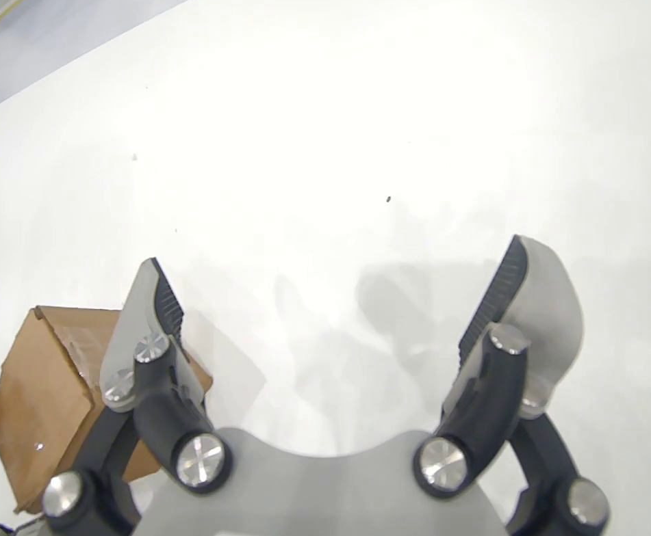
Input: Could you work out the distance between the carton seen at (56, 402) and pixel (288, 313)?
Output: About 12.7 centimetres
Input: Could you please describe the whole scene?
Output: A two-fingered gripper in grey and black reaches in from the bottom of the view, with its fingers spread apart over a white surface. A brown cardboard box sits at the lower left, partly hidden behind one of the fingers. The rest of the surface is mostly bare, apart from some soft shadows and a few tiny dark specks.
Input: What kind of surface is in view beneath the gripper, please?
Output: It is a plain, white, smooth-looking surface.
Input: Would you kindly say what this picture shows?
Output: It shows an open robotic gripper above a mostly empty white surface, with a brown cardboard box at the lower left.
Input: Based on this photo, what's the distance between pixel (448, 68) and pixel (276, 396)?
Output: About 22.2 centimetres
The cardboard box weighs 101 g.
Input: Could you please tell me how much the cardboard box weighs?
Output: The cardboard box weighs 101 g.
